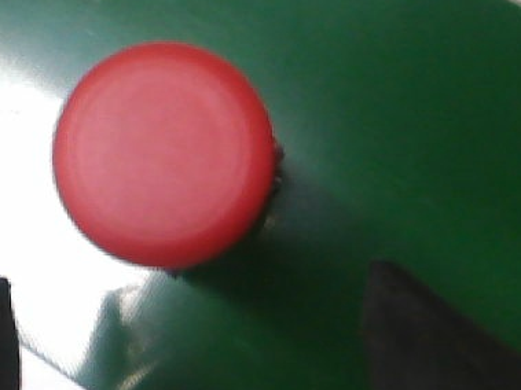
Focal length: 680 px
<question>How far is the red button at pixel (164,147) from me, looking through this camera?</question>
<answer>Estimated at 4.0 in.</answer>
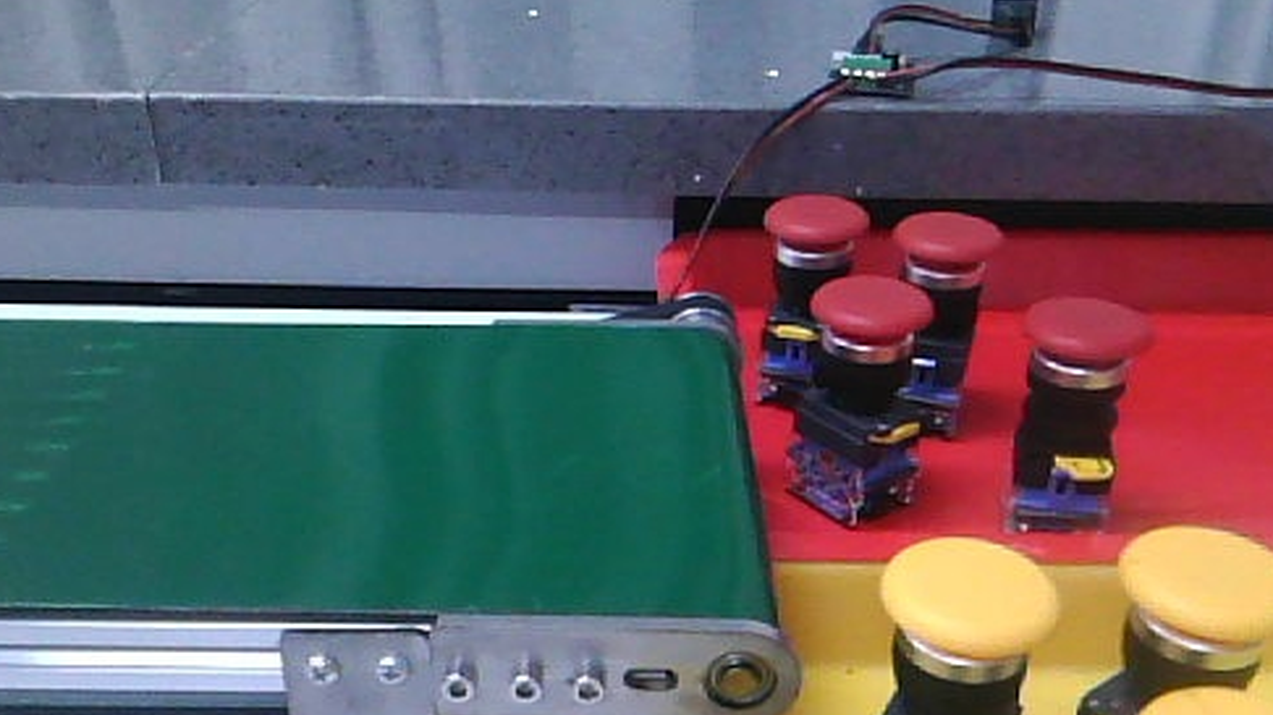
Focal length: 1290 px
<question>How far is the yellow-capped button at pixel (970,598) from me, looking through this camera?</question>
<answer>Estimated at 11.1 in.</answer>
